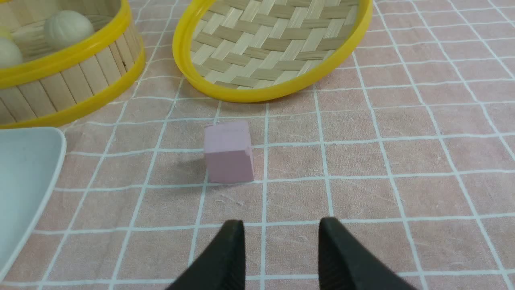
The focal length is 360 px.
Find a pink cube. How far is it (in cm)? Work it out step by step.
Position in the image: (228, 152)
Endpoints: (225, 122), (230, 183)
Apparent span = √((230 - 225)² + (183 - 122)²) = 61 px
True span ≈ 4.8 cm
Depth = focal length · true span / apparent span = 360 · 4.8 / 61 = 28.3 cm
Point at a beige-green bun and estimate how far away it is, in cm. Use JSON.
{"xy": [68, 23], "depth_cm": 39.2}
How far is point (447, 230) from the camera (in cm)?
24.4
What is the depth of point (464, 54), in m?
0.399
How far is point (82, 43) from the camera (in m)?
0.351
